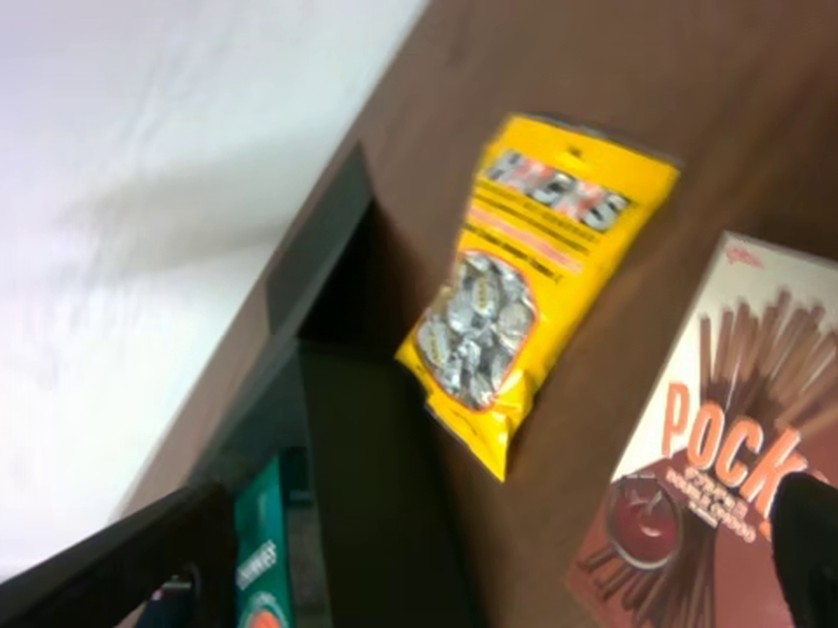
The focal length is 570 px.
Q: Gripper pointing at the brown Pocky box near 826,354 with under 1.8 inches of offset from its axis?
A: No.
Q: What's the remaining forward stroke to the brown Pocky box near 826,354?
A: Approx. 7.6 centimeters.
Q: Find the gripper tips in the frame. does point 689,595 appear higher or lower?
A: Lower.
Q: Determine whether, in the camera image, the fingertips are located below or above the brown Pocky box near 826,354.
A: Below.
